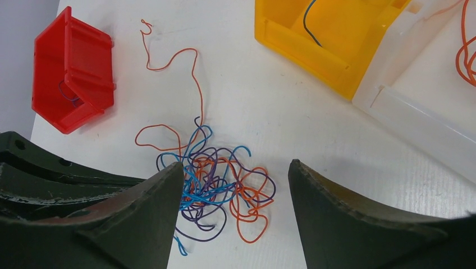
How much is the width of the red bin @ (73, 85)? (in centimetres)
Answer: 13.5
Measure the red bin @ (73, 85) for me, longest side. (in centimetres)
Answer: 19.1
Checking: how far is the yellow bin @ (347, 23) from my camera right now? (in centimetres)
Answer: 23.6
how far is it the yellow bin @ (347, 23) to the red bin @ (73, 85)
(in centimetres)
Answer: 37.5
